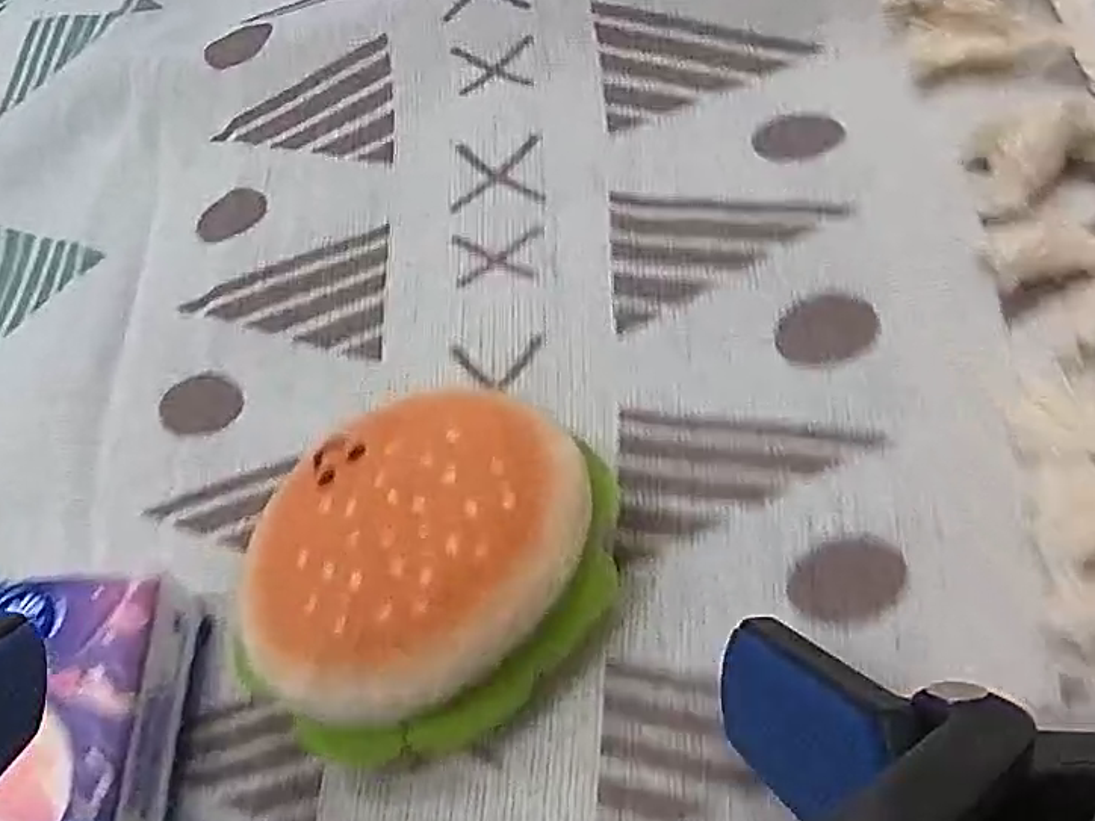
The width of the plush burger is 58 millimeters.
